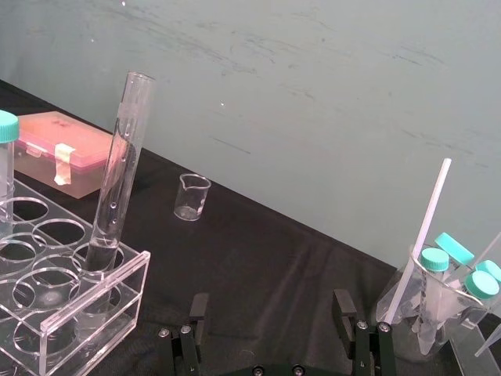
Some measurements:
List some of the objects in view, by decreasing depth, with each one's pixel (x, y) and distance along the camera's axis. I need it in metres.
- small glass beaker: [190, 200], 0.377 m
- pink plastic box: [69, 155], 0.333 m
- small glass beaker: [416, 341], 0.303 m
- clear glass test tube: [133, 113], 0.150 m

